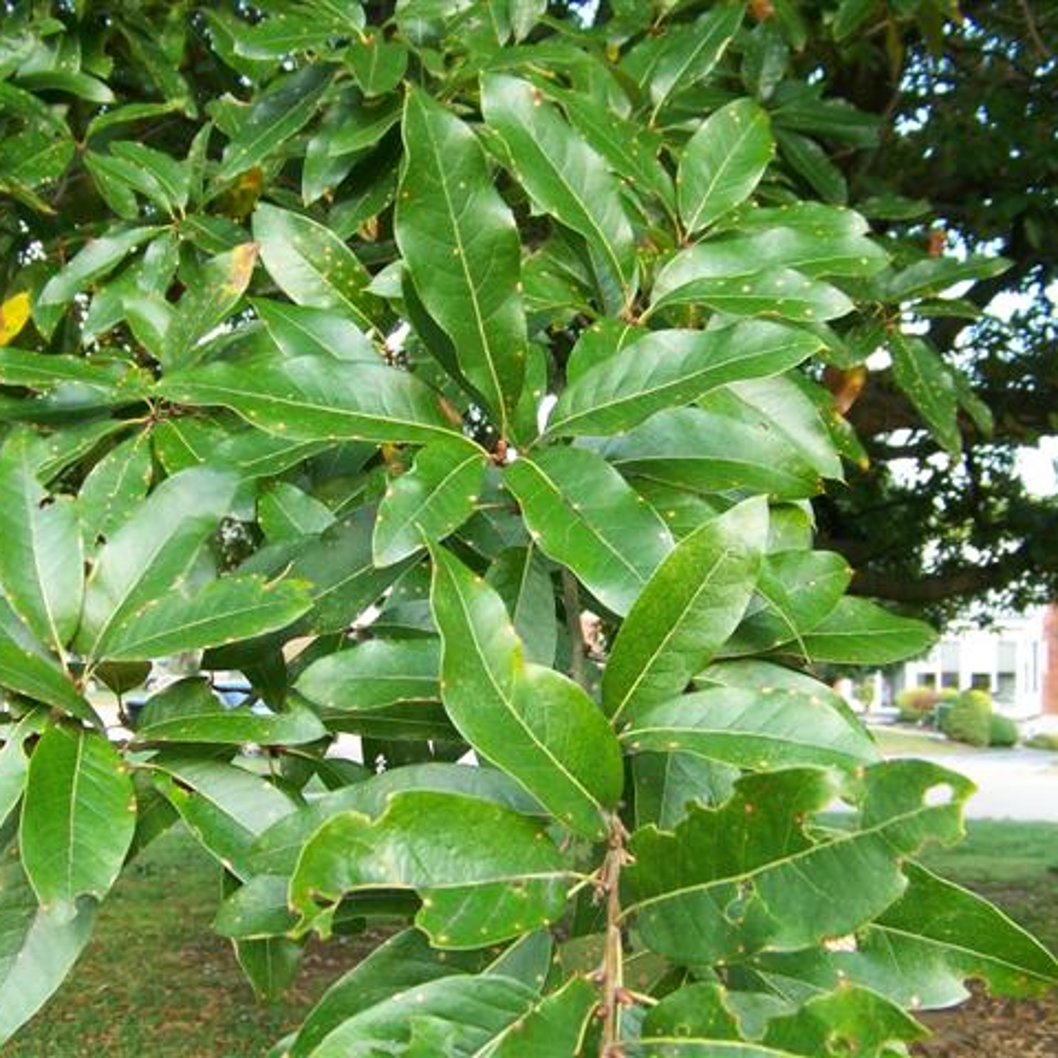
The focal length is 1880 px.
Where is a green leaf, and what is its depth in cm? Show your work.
Position in the image: (461, 250)
Opposite edges: (417, 91), (510, 435)
Apparent span = √((510 - 417)² + (435 - 91)²) = 356 px
Physical span ≈ 13.0 cm
Depth = focal length × physical span / apparent span = 1880 × 13.0 / 356 = 68.7 cm
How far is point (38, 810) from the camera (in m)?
0.681
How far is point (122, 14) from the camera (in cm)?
75.0
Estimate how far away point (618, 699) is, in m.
0.680
